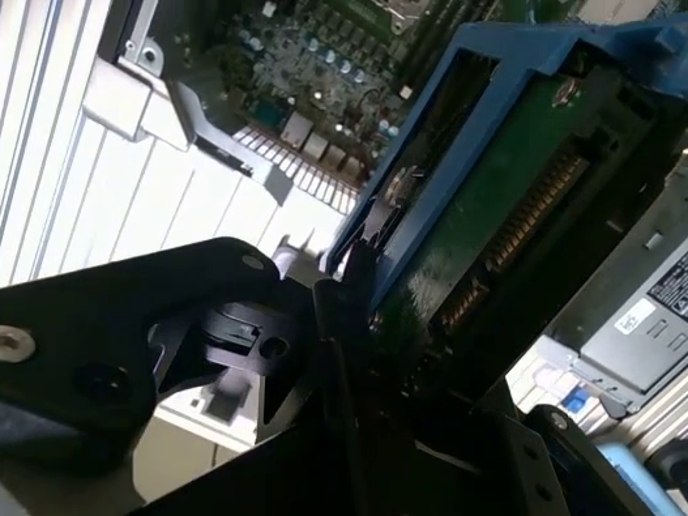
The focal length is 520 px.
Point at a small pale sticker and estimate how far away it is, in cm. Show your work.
Pixel: (639, 312)
Edge pixels: (620, 331), (649, 302)
Apparent size = √((649 − 620)² + (331 − 302)²) = 41 px
Physical size ≈ 2.7 cm
Distance = focal length × physical size ÷ apparent size = 520 × 2.7 ÷ 41 = 34.2 cm
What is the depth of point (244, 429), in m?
0.621
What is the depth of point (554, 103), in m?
0.099
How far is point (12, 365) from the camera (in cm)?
6.6
